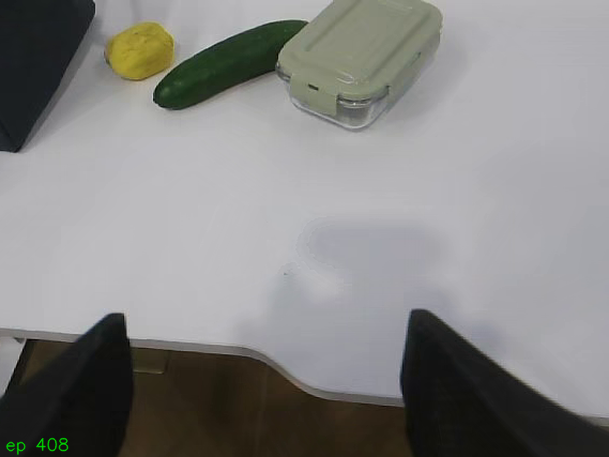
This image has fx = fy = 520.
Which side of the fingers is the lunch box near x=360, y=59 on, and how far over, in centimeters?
right: 8.6 centimeters
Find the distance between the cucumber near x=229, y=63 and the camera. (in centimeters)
roughly 48.9 centimeters
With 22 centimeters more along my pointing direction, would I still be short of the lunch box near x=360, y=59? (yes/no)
yes
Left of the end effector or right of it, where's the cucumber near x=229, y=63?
left
